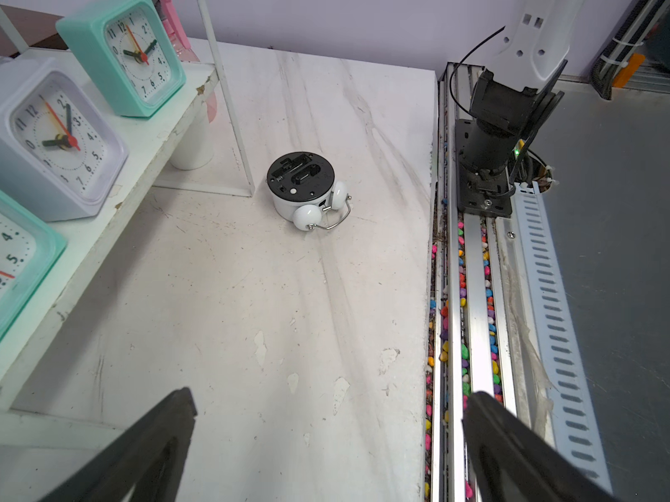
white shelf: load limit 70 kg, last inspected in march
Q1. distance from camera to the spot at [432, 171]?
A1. 17.4 in.

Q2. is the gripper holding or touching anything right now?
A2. no, nothing

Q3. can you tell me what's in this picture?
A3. a white marble-patterned table with a round twin-bell clock lying on it, a white shelf of square clocks on the left, and a robot arm mounted by metal rails with colorful pebbles on the right.

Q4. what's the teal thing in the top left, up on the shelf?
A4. a square alarm clock

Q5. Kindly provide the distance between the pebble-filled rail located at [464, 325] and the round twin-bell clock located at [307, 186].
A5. 9.4 in.

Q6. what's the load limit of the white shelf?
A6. the white shelf's load limit is 70 kg.

